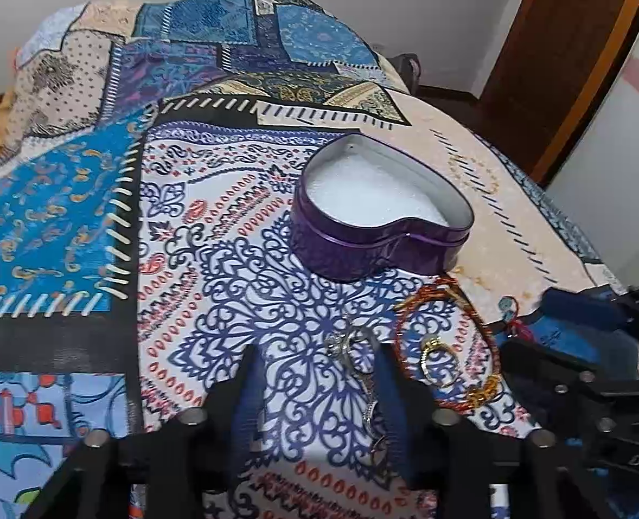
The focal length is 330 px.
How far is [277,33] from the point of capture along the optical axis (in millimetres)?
574

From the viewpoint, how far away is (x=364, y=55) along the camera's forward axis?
1.996 feet

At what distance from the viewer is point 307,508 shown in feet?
0.31

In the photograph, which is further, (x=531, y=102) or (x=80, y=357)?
(x=531, y=102)

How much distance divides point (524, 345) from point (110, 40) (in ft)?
2.22

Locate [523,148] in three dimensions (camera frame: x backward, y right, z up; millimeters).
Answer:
(-1591, 1173, 652)

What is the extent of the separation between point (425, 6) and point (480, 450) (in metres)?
1.95

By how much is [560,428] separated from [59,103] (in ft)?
2.06

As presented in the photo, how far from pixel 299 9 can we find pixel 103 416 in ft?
2.59

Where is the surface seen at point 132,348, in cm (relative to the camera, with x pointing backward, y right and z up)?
(-12.6, -8.2, -3.9)

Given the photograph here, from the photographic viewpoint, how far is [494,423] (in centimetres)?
11.7

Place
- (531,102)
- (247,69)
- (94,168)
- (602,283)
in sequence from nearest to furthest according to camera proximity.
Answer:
1. (94,168)
2. (602,283)
3. (247,69)
4. (531,102)

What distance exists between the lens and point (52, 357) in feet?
0.35

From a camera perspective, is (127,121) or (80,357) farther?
(127,121)

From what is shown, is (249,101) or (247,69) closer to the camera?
(249,101)

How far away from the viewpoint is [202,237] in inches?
6.71

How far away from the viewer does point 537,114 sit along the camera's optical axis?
144.8 cm

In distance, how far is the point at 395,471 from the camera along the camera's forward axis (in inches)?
4.29

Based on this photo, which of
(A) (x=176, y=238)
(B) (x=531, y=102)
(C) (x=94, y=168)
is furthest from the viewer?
(B) (x=531, y=102)

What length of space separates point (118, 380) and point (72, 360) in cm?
2.4

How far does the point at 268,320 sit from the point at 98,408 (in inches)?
3.34

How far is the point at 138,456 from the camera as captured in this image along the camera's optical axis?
0.06 meters

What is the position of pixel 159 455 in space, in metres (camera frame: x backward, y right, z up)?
(-0.060, -0.037, -0.045)
